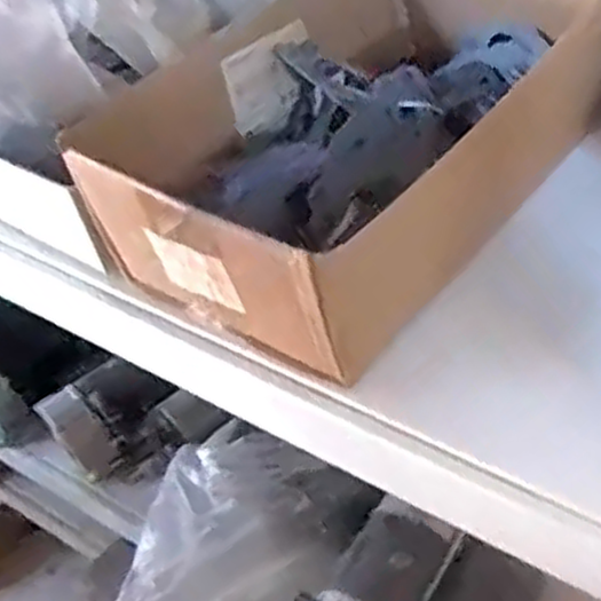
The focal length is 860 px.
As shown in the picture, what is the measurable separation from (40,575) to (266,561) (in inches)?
24.31

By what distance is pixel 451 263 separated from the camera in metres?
0.486

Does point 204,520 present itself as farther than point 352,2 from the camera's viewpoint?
Yes

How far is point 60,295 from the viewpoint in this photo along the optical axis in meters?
0.603

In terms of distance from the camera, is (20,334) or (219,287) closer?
(219,287)

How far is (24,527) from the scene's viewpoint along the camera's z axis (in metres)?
1.262

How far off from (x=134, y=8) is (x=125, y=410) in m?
0.418

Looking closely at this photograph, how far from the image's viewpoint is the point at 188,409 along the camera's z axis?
32.68 inches

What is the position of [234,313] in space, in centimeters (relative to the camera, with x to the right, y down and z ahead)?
(-3.4, 0.8, 47.7)

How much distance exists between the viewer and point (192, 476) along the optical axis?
776 mm

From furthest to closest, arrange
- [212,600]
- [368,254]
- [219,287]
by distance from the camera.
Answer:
1. [212,600]
2. [219,287]
3. [368,254]

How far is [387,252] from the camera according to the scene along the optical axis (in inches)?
16.48

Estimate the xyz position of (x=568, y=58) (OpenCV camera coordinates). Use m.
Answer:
(0.151, -0.136, 0.476)

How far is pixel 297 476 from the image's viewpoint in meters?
0.749

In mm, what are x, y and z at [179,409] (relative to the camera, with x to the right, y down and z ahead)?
(-112, 105, 839)

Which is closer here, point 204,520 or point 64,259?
point 64,259

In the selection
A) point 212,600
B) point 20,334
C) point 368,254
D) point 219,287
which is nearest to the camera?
point 368,254

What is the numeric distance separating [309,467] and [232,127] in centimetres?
31.4

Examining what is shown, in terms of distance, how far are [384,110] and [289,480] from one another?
1.152 feet

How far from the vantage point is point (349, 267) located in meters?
0.404

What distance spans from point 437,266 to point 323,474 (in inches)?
12.88

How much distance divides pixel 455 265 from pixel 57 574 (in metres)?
0.959

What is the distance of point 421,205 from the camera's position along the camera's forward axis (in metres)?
0.424
